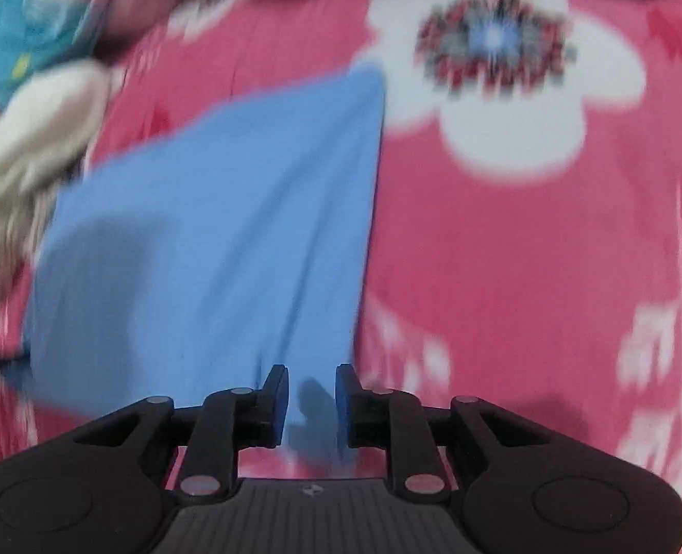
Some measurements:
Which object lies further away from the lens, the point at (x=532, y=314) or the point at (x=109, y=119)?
When the point at (x=532, y=314) and the point at (x=109, y=119) are compared by camera distance, the farther is the point at (x=109, y=119).
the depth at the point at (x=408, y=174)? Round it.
In camera coordinates, the point at (x=408, y=174) has a depth of 20 cm.
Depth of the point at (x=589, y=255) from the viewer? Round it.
Along the camera's viewing axis, the point at (x=589, y=255) is 15 cm out.
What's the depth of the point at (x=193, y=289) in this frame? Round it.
In camera coordinates, the point at (x=193, y=289) has a depth of 23 cm.
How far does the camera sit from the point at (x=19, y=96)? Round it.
Measured from the camera, the point at (x=19, y=96) is 39 cm away.
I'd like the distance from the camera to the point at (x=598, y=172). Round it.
In this image, the depth of the point at (x=598, y=172) is roughly 16 cm.
